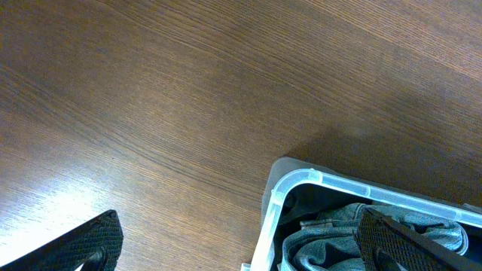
Prompt: how far should the hand go to the side and up or down to be in front of the blue garment at (320,248)
Response: Right 2.7 in, down 4.2 in.

Prompt: At what distance from the camera does the blue garment at (320,248) appear?
Response: 8.3 in.

